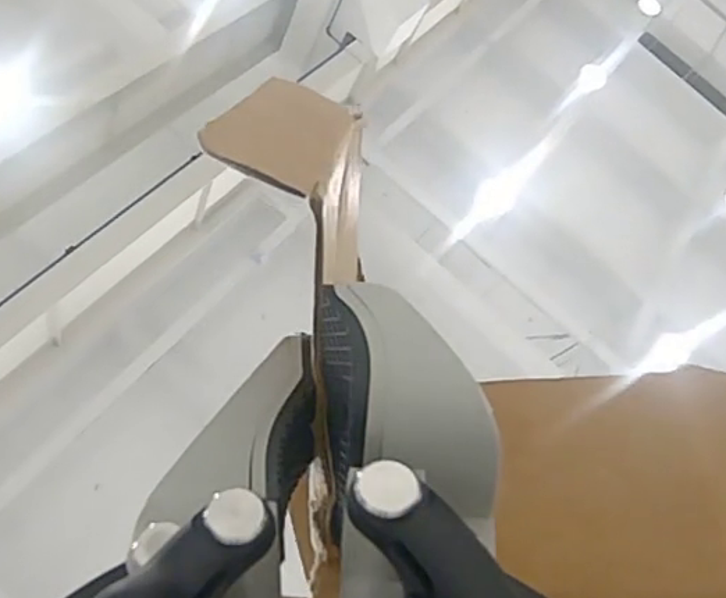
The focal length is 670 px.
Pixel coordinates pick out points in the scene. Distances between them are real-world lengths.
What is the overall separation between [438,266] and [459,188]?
2.290 feet

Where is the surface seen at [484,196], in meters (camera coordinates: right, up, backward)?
(1.002, 0.795, -5.214)

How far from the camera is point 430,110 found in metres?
5.513

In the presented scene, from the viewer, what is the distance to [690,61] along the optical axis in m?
6.143

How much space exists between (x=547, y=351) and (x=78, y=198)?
3.485m

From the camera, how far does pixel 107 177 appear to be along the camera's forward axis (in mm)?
4756

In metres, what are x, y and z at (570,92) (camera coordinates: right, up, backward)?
(1.795, 1.731, -5.765)

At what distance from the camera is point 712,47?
6.239 m

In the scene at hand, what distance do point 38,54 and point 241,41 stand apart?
69.01 inches

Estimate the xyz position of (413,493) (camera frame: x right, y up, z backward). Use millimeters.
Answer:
(8, -24, -85)

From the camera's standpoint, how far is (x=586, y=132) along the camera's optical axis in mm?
5640

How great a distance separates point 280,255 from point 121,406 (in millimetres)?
1554

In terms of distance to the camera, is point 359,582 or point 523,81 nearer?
point 359,582

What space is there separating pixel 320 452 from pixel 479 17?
6.538m

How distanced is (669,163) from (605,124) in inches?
23.38

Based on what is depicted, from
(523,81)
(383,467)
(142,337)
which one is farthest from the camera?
(523,81)

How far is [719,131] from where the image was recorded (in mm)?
5884

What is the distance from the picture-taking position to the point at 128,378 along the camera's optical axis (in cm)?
430.8

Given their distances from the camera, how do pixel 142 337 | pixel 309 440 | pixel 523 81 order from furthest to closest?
1. pixel 523 81
2. pixel 142 337
3. pixel 309 440

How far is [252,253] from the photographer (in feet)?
15.845

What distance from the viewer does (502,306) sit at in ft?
15.979

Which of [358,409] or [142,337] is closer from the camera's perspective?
[358,409]
